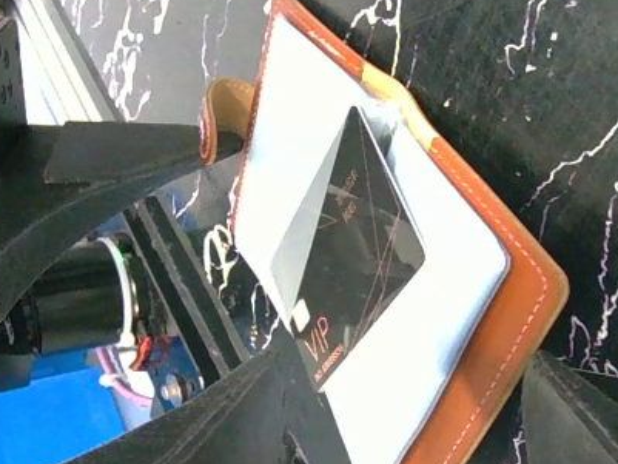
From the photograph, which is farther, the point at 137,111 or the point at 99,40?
the point at 99,40

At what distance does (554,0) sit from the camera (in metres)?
0.14

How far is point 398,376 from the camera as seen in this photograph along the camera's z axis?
0.620 ft

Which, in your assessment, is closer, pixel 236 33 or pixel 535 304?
pixel 535 304

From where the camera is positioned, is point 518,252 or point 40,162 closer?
point 518,252

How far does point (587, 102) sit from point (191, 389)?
0.27 m

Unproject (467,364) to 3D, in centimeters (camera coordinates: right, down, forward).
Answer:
(4.1, 3.4, 16.5)

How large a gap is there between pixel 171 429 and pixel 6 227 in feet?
0.43

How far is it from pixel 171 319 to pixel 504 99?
0.849 ft

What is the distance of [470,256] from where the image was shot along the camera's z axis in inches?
6.30

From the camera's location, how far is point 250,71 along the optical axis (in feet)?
0.88

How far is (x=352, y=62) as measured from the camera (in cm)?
20.2

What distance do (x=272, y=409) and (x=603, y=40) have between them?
0.336 ft

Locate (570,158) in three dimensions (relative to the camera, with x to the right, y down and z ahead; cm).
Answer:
(5.9, -1.7, 14.6)

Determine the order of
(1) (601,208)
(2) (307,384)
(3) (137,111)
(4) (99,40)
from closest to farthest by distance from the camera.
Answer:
(1) (601,208) → (2) (307,384) → (3) (137,111) → (4) (99,40)

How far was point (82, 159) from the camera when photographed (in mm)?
247

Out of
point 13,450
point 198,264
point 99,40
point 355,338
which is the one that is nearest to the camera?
point 355,338

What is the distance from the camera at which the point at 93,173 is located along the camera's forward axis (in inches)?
9.38

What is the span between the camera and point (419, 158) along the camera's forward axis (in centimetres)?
17.3

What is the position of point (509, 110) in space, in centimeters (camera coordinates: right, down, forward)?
(4.9, -3.0, 16.0)

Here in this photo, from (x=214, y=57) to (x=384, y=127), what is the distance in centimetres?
13.1

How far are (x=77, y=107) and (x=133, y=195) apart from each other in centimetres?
26.7

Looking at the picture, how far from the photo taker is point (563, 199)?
14.9cm
